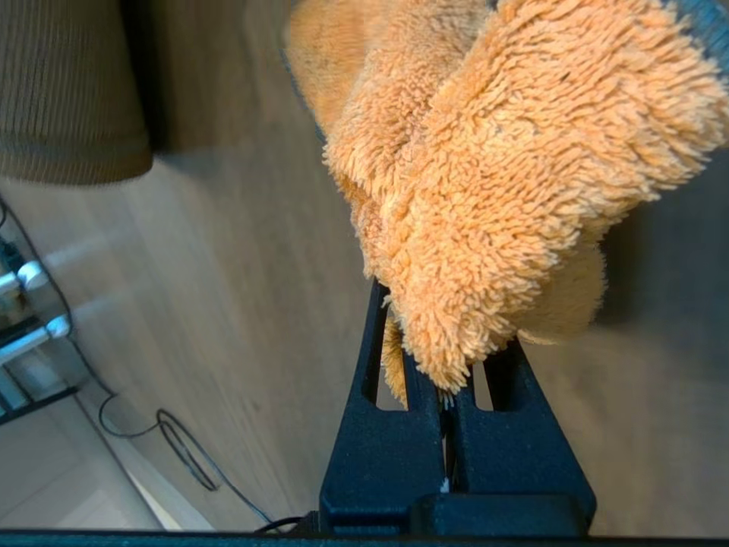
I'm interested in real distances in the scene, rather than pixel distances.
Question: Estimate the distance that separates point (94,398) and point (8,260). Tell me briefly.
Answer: From point (94,398) to point (8,260) it is 644 mm.

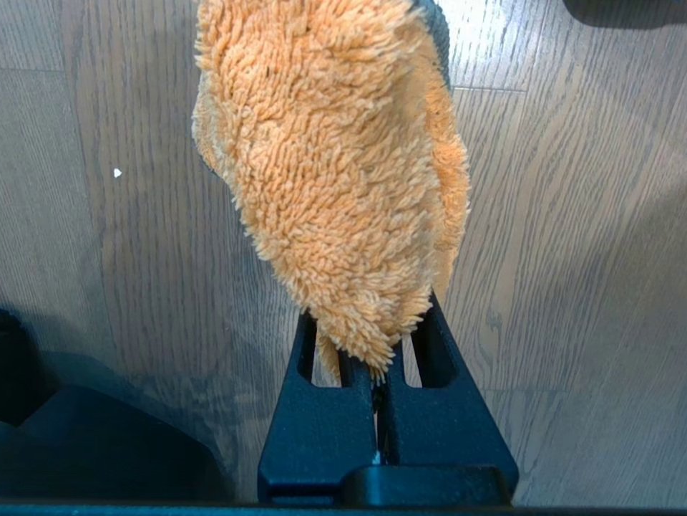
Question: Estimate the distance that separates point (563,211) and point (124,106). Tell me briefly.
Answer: From point (563,211) to point (124,106) it is 389 mm.

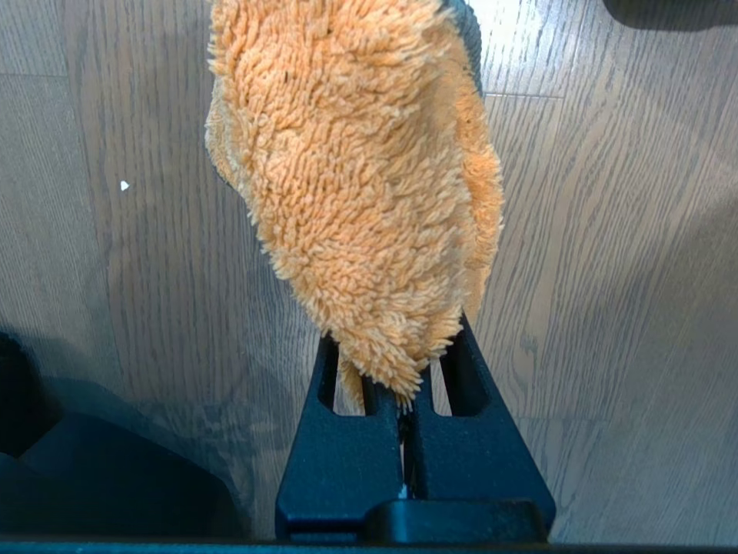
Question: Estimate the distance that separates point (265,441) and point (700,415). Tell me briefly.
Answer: From point (265,441) to point (700,415) it is 439 mm.

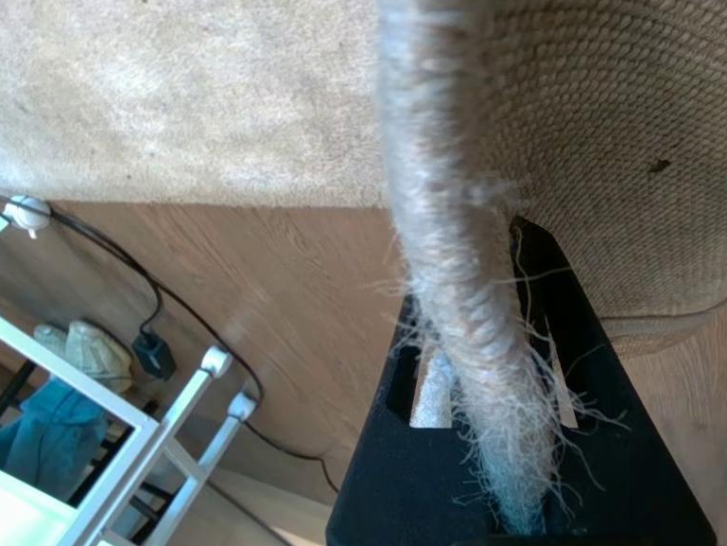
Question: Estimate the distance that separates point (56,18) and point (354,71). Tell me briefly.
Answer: From point (56,18) to point (354,71) it is 286 mm.

